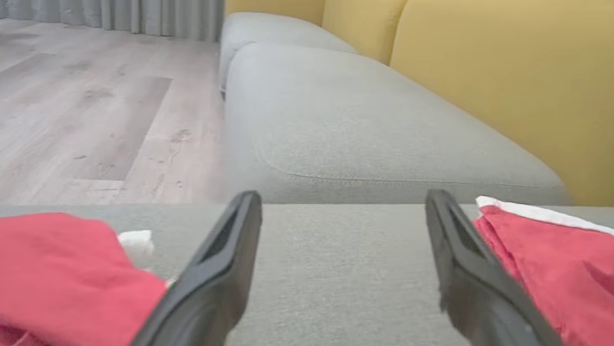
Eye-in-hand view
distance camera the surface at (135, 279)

about 0.215 m

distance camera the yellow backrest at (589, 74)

about 0.717 m

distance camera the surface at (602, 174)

about 0.685 m

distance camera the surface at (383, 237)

about 0.365 m

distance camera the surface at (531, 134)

about 0.844 m

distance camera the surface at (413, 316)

about 0.267 m

